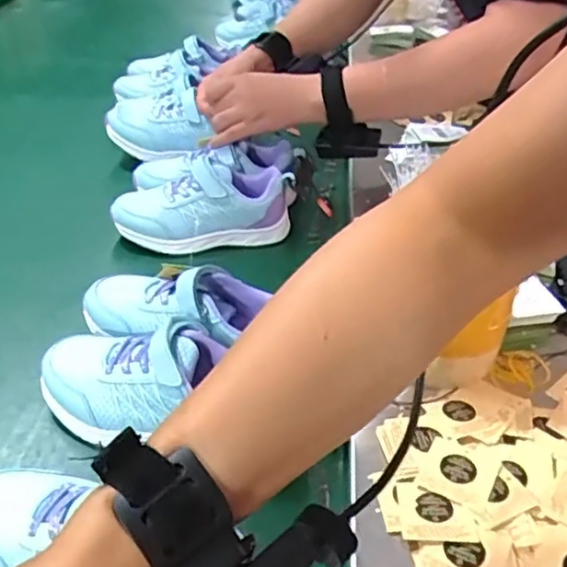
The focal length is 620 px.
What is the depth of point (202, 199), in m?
0.64
